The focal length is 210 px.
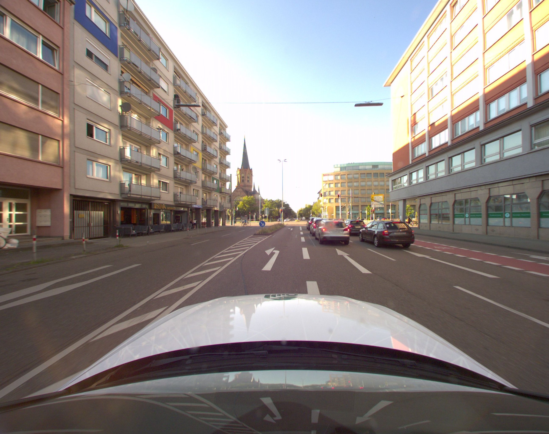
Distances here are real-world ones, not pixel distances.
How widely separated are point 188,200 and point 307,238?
1767 cm

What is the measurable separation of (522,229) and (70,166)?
98.8 ft

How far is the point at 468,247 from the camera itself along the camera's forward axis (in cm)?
1136

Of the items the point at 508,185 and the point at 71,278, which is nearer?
the point at 71,278

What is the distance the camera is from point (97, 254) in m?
9.90

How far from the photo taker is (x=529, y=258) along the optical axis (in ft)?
27.6

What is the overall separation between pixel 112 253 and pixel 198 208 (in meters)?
22.3

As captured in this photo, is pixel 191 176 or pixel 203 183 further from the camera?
pixel 203 183

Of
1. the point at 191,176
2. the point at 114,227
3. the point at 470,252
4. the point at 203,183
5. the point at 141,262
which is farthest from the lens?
the point at 203,183

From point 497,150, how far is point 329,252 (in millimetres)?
16644

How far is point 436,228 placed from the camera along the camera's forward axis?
873 inches

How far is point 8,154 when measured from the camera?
10313 millimetres

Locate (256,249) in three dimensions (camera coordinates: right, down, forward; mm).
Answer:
(-1088, 1652, 10123)

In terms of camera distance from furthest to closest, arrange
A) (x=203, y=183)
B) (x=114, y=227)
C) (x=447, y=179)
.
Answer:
(x=203, y=183) → (x=447, y=179) → (x=114, y=227)

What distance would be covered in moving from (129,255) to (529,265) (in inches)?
612

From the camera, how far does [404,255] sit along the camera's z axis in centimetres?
870

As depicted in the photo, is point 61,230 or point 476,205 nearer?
point 61,230

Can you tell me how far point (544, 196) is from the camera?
12.9 m

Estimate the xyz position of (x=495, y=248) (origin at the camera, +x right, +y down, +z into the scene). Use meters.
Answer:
(11.79, 1.73, 11.16)

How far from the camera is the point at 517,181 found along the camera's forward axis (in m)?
14.0

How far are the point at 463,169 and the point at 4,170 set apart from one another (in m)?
31.1

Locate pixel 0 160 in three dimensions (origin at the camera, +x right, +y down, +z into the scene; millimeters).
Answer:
(-13628, -2692, 10081)

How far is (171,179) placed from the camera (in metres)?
24.3
